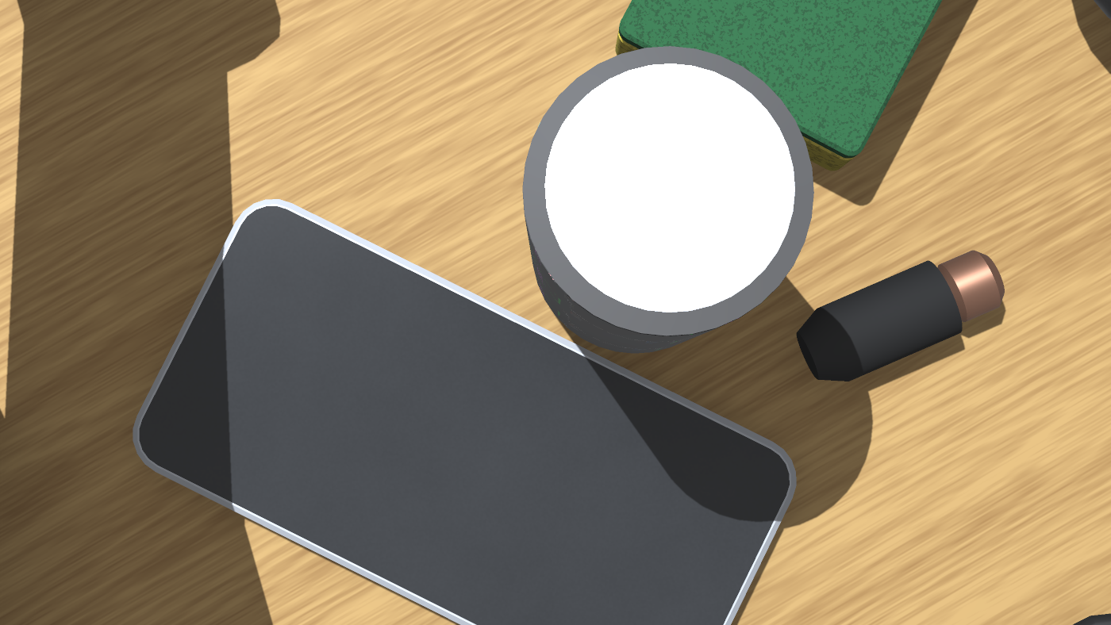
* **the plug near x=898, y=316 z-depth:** 0.41 meters
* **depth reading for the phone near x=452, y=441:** 0.42 meters
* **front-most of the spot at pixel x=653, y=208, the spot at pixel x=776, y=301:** the spot at pixel x=653, y=208
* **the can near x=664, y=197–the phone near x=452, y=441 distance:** 0.14 meters
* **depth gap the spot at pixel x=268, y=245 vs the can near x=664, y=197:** 0.13 meters
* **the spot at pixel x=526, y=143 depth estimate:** 0.43 meters
